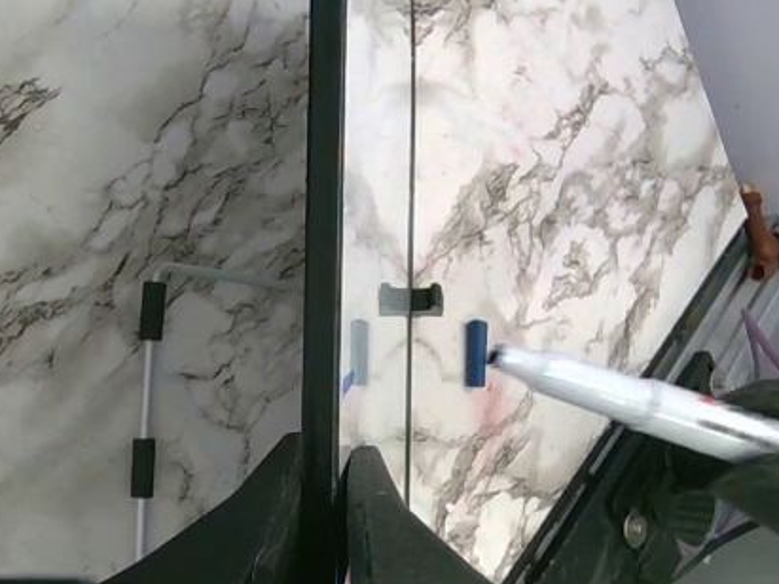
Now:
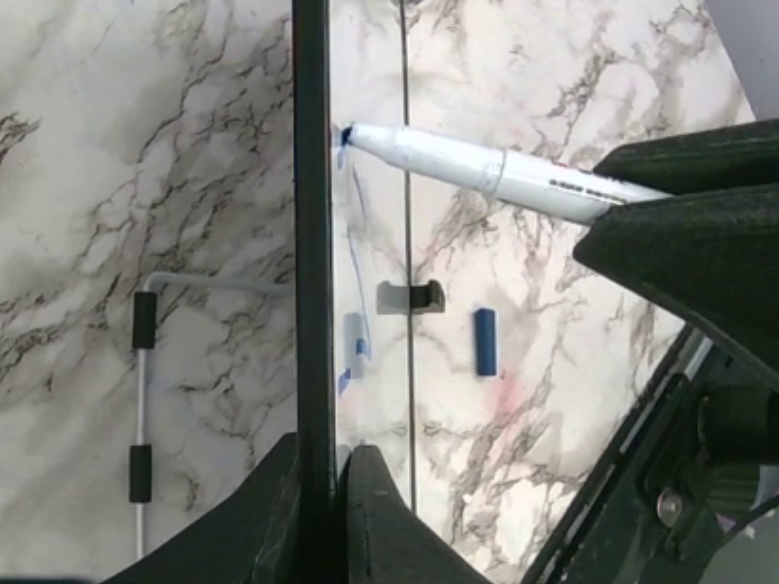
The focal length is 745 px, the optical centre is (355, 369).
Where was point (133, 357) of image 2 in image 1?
[138, 342]
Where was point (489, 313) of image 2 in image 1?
[482, 325]
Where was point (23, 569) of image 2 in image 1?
[10, 552]
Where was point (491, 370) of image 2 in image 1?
[480, 381]
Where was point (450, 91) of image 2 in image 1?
[457, 104]
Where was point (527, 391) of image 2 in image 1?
[511, 405]
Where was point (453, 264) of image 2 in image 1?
[450, 274]
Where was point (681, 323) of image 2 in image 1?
[653, 350]
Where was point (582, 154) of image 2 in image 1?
[574, 178]
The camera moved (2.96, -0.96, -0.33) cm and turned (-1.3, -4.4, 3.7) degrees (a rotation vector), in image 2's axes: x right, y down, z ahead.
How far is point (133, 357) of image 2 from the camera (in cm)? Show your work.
Match in image 1: (138, 342)
Lens distortion: small
Corrected for the turn = (138, 342) rotated by (1.3, 4.4, -3.7) degrees = (197, 338)
Parallax in x = 197 − 133 = 64 px
Pixels from centre = 197 − 355 = -158 px
Depth = (focal length × move right − pixels from centre × move ahead) ÷ parallax = (745 × 2.96 − (-158) × (-0.33)) ÷ 64 = (2205.2 − 52.14) ÷ 64 = 2153.06 ÷ 64 = 33.6 cm
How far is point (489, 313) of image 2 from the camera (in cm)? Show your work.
Match in image 1: (482, 325)
Lens distortion: small
Corrected for the turn = (482, 325) rotated by (1.3, 4.4, -3.7) degrees = (538, 297)
Parallax in x = 538 − 489 = 49 px
Pixels from centre = 538 − 355 = 183 px
Depth = (focal length × move right − pixels from centre × move ahead) ÷ parallax = (745 × 2.96 − 183 × (-0.33)) ÷ 49 = (2205.2 − (-60.39)) ÷ 49 = 2265.59 ÷ 49 = 46.2 cm
